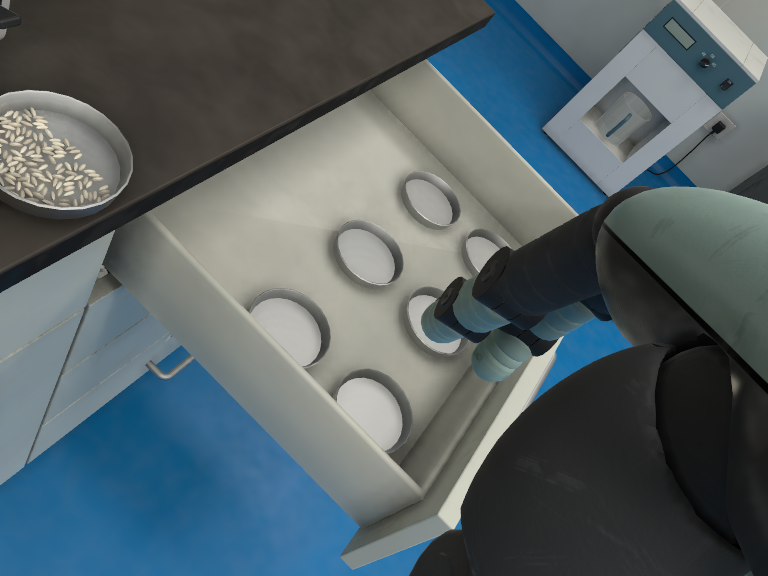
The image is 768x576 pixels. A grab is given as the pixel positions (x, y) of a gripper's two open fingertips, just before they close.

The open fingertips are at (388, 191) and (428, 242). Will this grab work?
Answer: No

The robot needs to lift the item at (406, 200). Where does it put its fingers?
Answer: [[396, 187], [437, 237]]

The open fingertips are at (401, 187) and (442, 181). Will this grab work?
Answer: No

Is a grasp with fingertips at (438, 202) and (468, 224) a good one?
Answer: Yes

